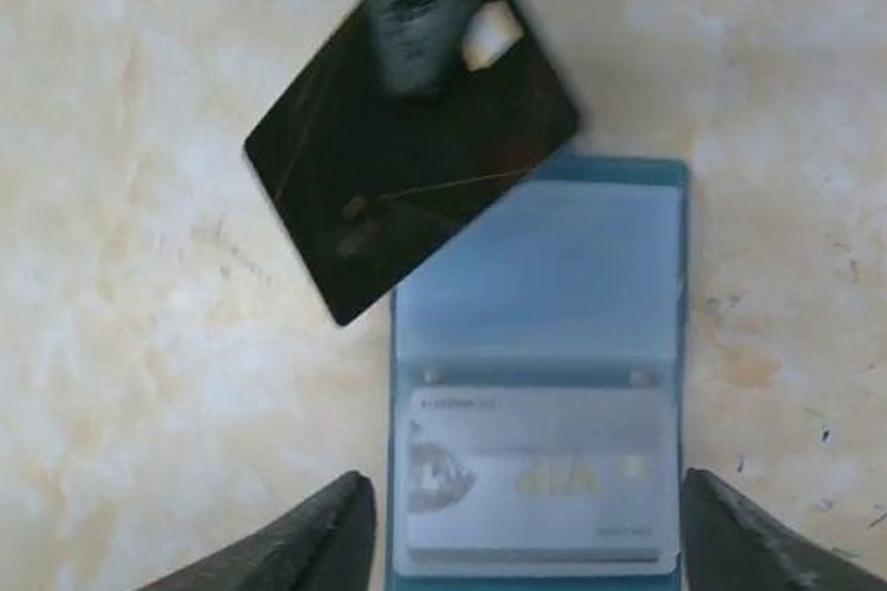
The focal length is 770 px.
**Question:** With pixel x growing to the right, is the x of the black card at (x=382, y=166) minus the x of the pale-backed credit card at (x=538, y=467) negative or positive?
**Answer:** negative

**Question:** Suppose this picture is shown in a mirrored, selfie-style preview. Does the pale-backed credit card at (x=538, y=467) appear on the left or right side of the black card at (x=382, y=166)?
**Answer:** left

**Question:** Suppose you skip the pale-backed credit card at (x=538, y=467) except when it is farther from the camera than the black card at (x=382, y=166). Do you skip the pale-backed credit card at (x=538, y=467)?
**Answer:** no

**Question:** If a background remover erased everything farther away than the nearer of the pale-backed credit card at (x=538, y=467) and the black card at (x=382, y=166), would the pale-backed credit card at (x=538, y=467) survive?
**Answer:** no

